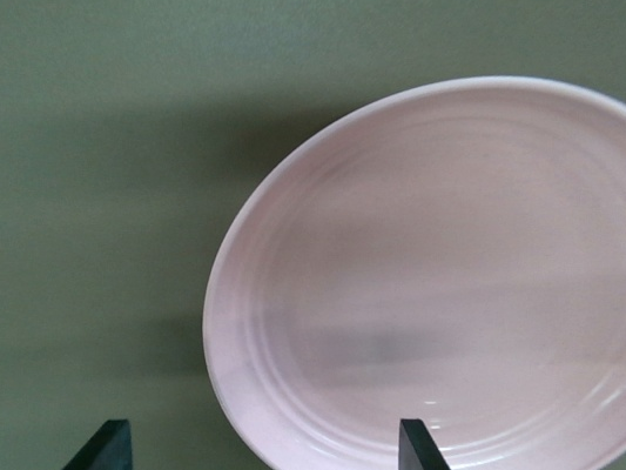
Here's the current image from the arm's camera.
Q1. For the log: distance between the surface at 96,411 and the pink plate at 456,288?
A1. 17.9 cm

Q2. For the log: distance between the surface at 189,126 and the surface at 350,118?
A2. 6.1 cm

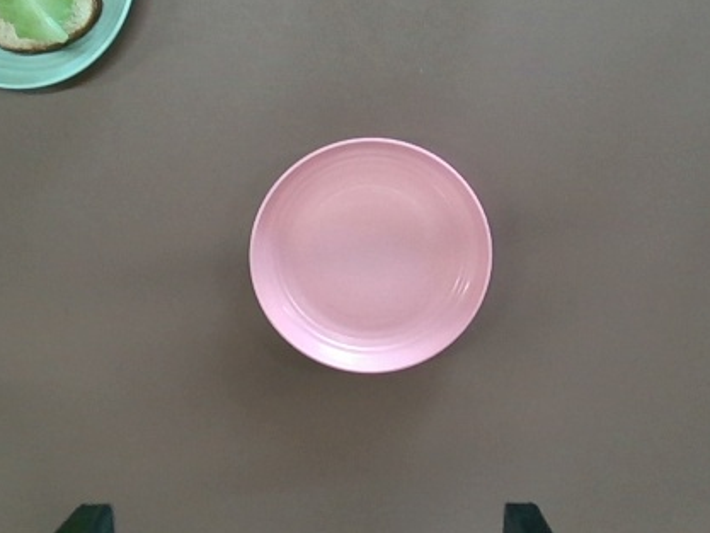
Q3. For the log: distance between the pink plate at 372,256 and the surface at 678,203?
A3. 25.9 cm

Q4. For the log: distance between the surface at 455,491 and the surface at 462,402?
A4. 9.0 cm

